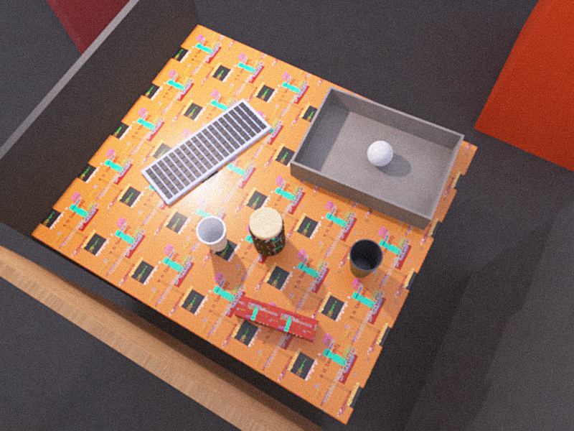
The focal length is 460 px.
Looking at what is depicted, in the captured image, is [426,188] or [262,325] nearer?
[262,325]

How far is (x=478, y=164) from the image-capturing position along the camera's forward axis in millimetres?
2256

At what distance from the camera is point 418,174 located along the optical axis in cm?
124.7

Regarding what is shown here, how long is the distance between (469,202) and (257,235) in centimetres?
146.7

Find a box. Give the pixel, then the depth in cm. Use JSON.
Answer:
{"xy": [277, 318], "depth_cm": 108.5}

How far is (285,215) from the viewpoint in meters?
1.219

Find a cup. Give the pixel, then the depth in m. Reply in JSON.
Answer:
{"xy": [212, 233], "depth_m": 1.191}

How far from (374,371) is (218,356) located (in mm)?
655

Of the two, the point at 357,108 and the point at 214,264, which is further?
the point at 357,108

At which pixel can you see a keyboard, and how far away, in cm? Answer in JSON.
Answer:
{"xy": [206, 151], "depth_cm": 127.7}

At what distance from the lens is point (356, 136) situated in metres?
1.296

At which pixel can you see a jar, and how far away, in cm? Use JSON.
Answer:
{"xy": [267, 231], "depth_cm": 105.6}

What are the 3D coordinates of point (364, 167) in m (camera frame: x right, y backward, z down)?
(0.210, -1.261, -0.132)

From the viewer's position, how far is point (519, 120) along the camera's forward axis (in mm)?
2121

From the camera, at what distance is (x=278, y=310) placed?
1.091 m

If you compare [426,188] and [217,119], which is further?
[217,119]

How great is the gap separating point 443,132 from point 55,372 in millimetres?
1804

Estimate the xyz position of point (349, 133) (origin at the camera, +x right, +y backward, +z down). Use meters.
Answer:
(0.174, -1.301, -0.231)

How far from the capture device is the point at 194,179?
1247 millimetres

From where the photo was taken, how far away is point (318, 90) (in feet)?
4.460

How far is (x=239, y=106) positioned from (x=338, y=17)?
1.576 meters
